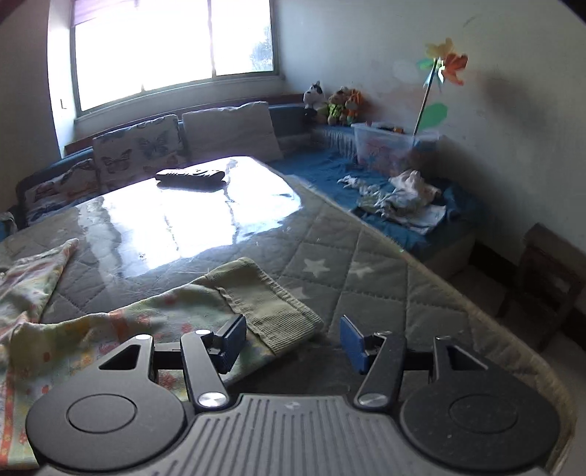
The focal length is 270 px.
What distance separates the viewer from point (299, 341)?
0.154 meters

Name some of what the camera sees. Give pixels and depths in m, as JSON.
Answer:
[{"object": "quilted table cover", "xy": [384, 293], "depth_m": 0.192}]

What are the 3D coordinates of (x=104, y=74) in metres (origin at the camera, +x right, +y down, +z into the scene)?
(-1.766, -1.576, 1.773)

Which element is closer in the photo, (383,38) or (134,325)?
(134,325)

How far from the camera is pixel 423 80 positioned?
1.164 m

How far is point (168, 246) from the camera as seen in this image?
0.894 ft

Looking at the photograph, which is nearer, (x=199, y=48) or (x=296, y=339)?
(x=296, y=339)

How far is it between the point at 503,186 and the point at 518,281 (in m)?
0.495

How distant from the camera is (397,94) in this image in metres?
1.369

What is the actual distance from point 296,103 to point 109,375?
2459 mm

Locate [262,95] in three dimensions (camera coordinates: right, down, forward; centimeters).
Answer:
(-30.0, -142.8, 245.8)

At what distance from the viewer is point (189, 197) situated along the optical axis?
1.294 ft

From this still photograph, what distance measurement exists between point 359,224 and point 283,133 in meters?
1.782

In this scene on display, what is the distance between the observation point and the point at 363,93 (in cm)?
161.6

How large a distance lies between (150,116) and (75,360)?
93.61 inches

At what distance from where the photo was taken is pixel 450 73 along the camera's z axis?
0.878m

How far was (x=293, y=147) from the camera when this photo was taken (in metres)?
1.920

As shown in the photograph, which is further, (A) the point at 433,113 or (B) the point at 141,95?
(B) the point at 141,95
